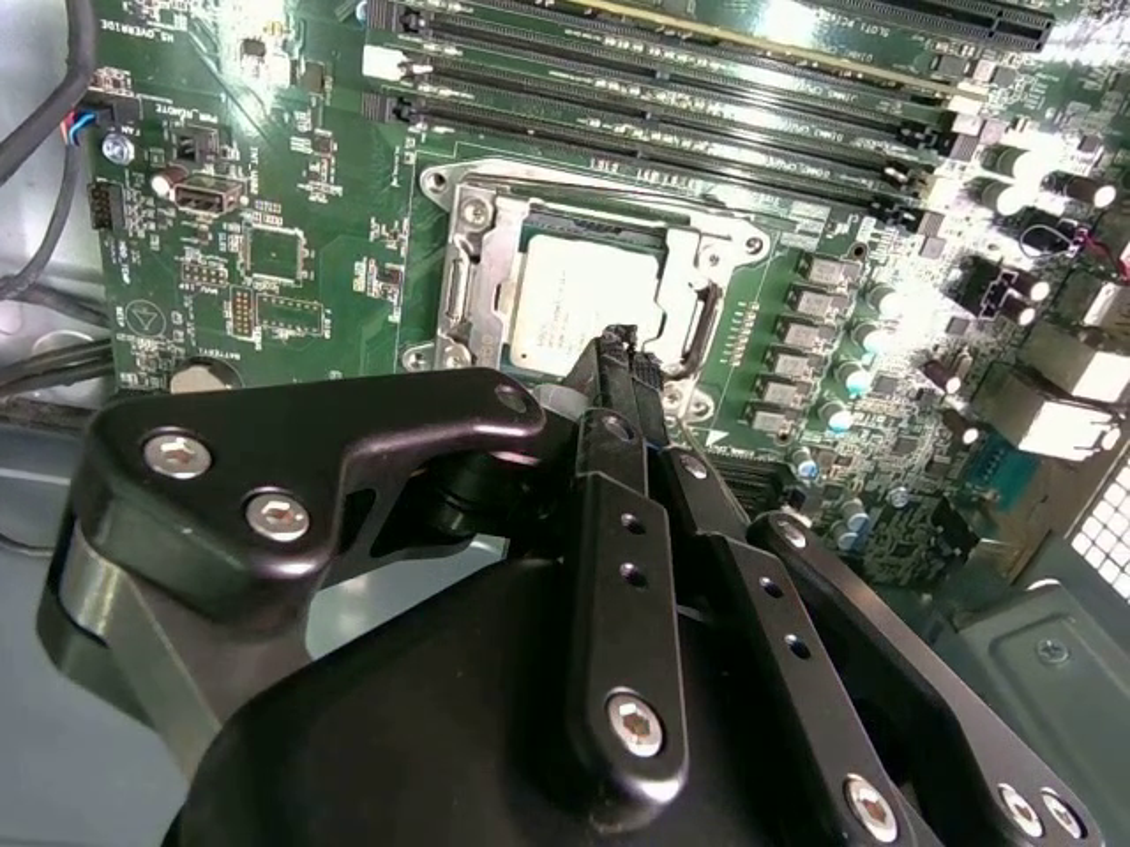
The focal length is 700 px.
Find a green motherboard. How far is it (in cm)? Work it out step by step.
Position in the image: (885, 175)
Edges: (108, 292), (1100, 292)
Size in pixels = 1100 − 108 = 992 px
Actual size ≈ 29.7 cm
Distance from the camera = focal length × actual size / size in pixels = 700 × 29.7 / 992 = 21.0 cm
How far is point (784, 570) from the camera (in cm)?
9.9
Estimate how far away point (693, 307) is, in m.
0.209
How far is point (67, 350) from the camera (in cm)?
23.2
